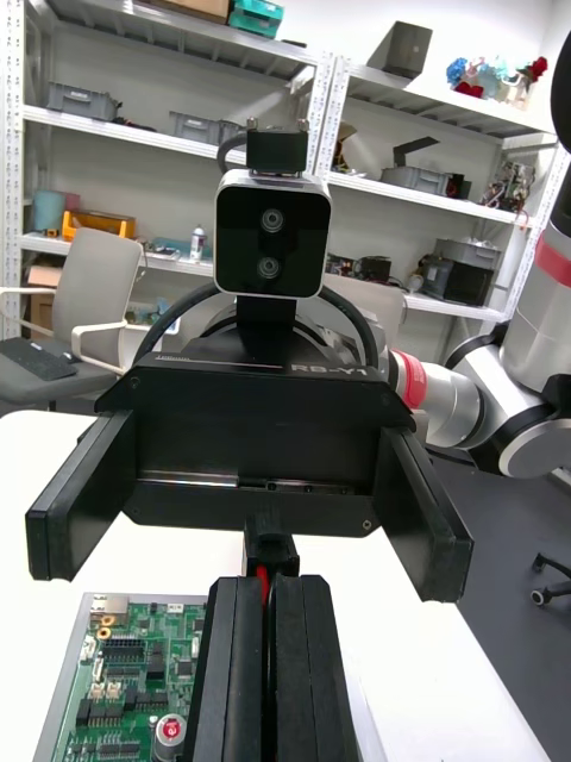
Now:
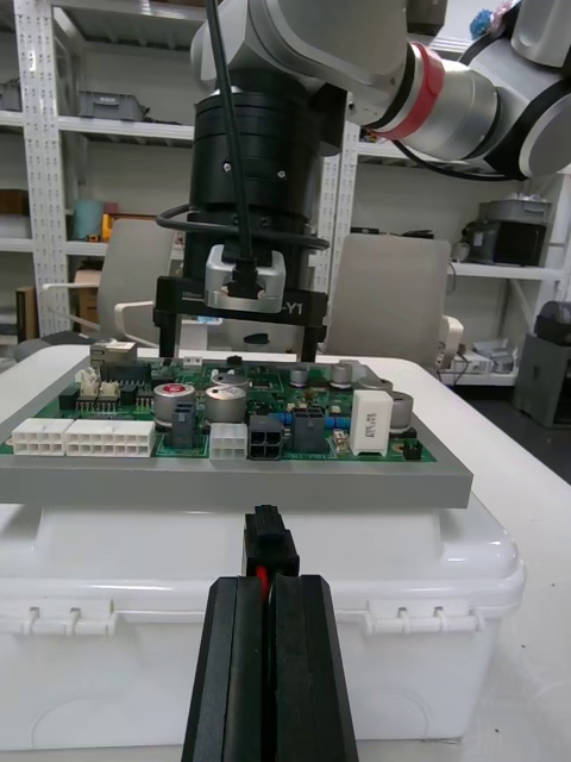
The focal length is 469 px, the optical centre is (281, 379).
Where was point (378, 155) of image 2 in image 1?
[346, 186]
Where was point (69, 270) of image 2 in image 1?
[22, 263]
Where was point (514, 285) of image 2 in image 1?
[460, 320]
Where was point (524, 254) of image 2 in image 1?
[471, 293]
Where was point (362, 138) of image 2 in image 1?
[333, 168]
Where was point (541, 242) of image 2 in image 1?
[488, 284]
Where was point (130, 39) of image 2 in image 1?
[107, 27]
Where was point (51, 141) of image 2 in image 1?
[14, 129]
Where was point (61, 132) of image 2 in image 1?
[25, 121]
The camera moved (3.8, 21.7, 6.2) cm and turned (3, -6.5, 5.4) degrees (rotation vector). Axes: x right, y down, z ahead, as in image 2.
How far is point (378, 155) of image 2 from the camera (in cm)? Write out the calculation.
Same point in image 1: (346, 186)
Lens distortion: small
With the camera's turn undone = (346, 186) rotated by (-3, 6.5, -5.4) degrees = (382, 203)
Shift in y = 203 - 155 = 48 px
Pixels from centre = 203 - 379 = -176 px
Depth = (focal length * move down - pixels from centre * move ahead) / shift = (469 * 21.7 - (-176) * 6.2) / 48 = (10177.3 - (-1091.2)) / 48 = 11268.5 / 48 = 234.8 cm
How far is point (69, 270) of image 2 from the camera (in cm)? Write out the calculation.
Same point in image 1: (22, 263)
Lens distortion: small
With the camera's turn undone = (22, 263) rotated by (-3, 6.5, -5.4) degrees = (82, 315)
Shift in y = 315 - 270 = 45 px
Pixels from centre = 315 - 379 = -64 px
Depth = (focal length * move down - pixels from centre * move ahead) / shift = (469 * 21.7 - (-64) * 6.2) / 45 = (10177.3 - (-396.8)) / 45 = 10574.1 / 45 = 235.0 cm
